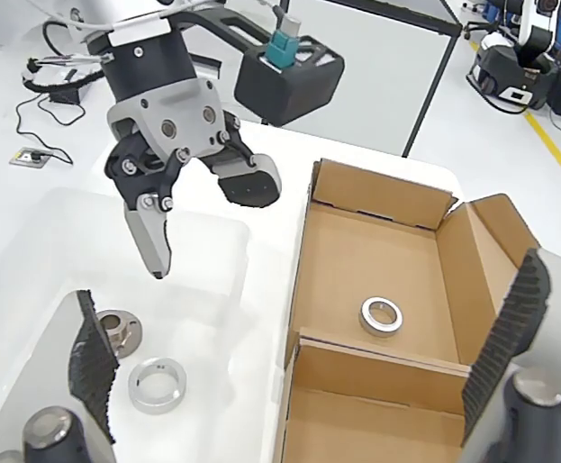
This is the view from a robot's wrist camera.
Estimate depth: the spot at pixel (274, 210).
62.6 centimeters
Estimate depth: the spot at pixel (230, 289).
50.2 centimeters
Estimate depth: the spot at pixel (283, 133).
79.7 centimeters
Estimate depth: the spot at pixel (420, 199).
64.3 centimeters
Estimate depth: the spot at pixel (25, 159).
190.5 centimeters
